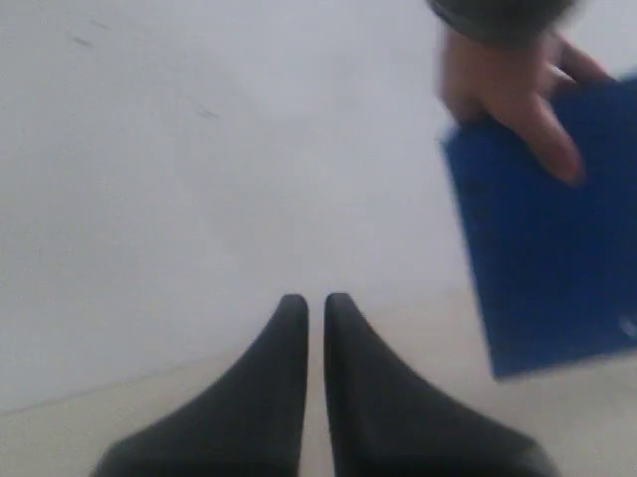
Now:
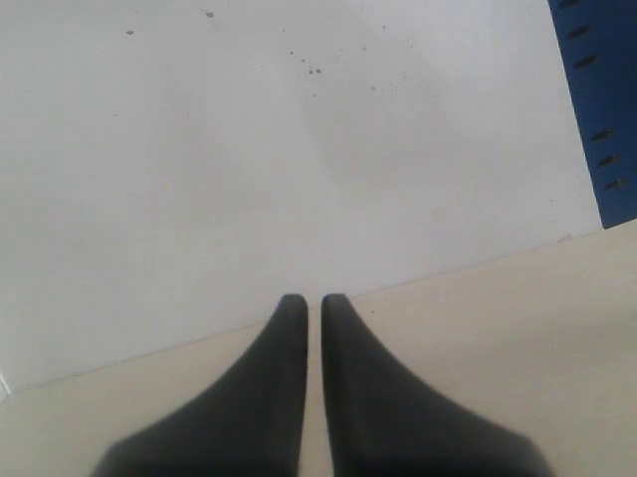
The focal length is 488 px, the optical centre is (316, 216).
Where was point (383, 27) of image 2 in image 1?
[274, 73]
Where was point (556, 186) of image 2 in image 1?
[427, 230]
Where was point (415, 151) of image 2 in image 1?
[301, 195]
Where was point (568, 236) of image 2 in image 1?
[435, 274]
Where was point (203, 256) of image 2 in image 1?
[65, 300]
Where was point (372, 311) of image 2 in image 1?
hidden
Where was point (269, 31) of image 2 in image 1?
[150, 65]
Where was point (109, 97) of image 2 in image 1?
out of view
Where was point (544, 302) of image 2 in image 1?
[411, 345]
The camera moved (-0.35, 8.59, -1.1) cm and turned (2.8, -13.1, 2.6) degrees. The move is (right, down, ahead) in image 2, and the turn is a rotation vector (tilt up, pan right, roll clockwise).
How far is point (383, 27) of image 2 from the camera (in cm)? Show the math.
In image 1: (274, 73)
Lens distortion: small
With the camera's turn undone = (274, 73) rotated by (-2.8, 13.1, -2.6) degrees = (380, 97)
Shift in y = 97 - 27 = 70 px
Pixels from centre = 97 - 216 = -119 px
Depth = (focal length · move down - pixels from centre · move ahead) / shift = (488 · 8.59 - (-119) · (-1.1)) / 70 = (4191.92 - 130.9) / 70 = 4061.02 / 70 = 58.0 cm
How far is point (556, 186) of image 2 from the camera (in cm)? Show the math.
In image 1: (427, 230)
Lens distortion: small
With the camera's turn undone = (427, 230) rotated by (-2.8, 13.1, -2.6) degrees = (555, 248)
Shift in y = 248 - 186 = 62 px
Pixels from centre = 248 - 216 = 32 px
Depth = (focal length · move down - pixels from centre · move ahead) / shift = (488 · 8.59 - 32 · (-1.1)) / 62 = (4191.92 - (-35.2)) / 62 = 4227.12 / 62 = 68.2 cm
